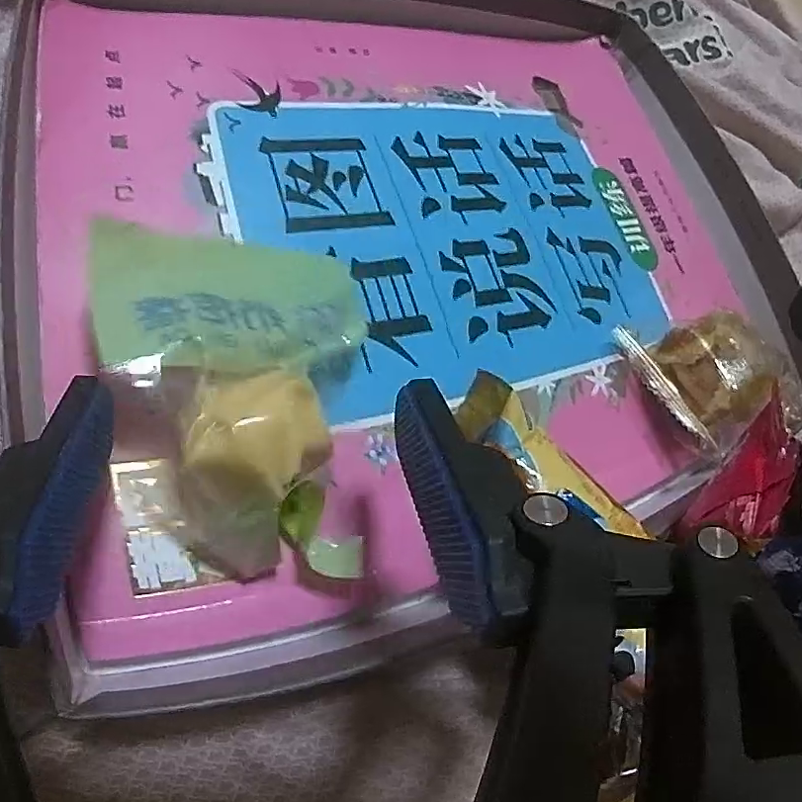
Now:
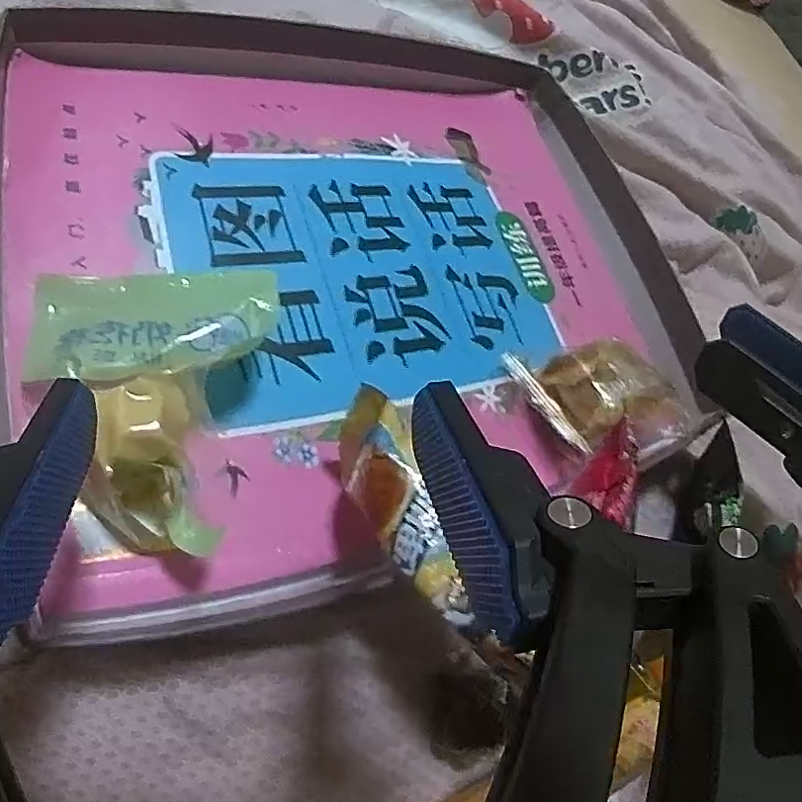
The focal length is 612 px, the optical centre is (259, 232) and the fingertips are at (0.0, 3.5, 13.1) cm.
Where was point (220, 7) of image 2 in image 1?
out of view
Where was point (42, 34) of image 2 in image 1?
out of view
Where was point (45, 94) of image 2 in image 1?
[84, 40]
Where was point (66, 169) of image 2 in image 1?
[111, 122]
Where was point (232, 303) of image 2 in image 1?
[312, 275]
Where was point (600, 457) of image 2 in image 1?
[748, 446]
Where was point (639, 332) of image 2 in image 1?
[743, 303]
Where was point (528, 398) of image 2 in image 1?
[642, 379]
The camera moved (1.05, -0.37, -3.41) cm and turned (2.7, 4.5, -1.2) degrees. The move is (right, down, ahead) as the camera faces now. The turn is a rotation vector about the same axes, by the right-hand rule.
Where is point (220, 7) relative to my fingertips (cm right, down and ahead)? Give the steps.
Match in image 1: out of view, so can't triangulate
Depth ≈ 31.5 cm
Right of the camera ≈ -2.2 cm
Down from the camera ≈ -12.2 cm
From the fingertips = (right, down, depth) − fingertips = (-2.2, -12.2, 31.5) − (0.0, 3.5, 13.1) = (-2.2, -15.7, 18.4) cm
Between the fingers? no
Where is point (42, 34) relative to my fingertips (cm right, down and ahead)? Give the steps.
Match in image 1: out of view, so can't triangulate
Depth ≈ 23.8 cm
Right of the camera ≈ -9.2 cm
Down from the camera ≈ -8.4 cm
From the fingertips = (right, down, depth) − fingertips = (-9.2, -8.4, 23.8) − (0.0, 3.5, 13.1) = (-9.2, -11.9, 10.7) cm
Between the fingers? no
